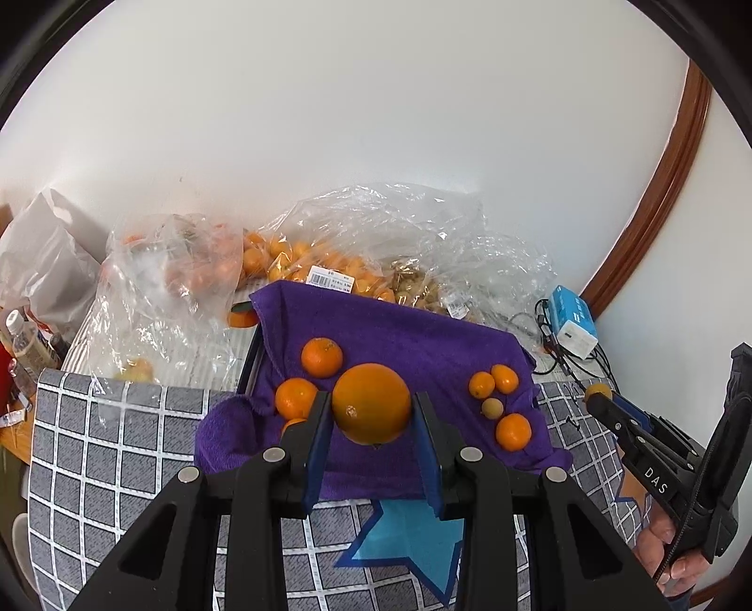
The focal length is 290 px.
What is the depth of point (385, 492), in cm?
20.5
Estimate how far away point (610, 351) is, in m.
0.529
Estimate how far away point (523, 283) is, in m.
0.434
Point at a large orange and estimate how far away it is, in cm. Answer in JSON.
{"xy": [322, 355], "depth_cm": 26.9}
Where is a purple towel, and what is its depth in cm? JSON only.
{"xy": [434, 351], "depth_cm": 35.7}
